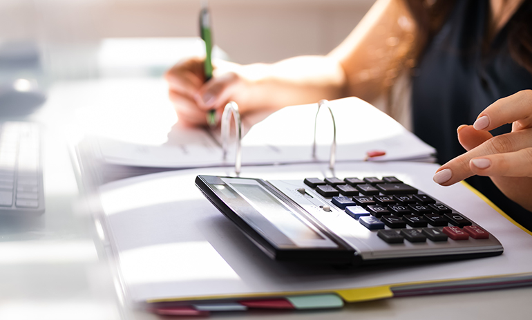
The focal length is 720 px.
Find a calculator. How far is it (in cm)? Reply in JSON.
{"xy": [347, 219], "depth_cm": 44.2}
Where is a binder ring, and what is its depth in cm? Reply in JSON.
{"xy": [226, 133], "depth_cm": 61.0}
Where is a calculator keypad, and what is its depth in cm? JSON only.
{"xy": [396, 209], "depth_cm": 45.0}
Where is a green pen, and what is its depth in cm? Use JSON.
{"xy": [208, 53], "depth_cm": 77.1}
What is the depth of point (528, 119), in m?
0.482
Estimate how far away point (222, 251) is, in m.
0.418
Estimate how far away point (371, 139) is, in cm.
65.9
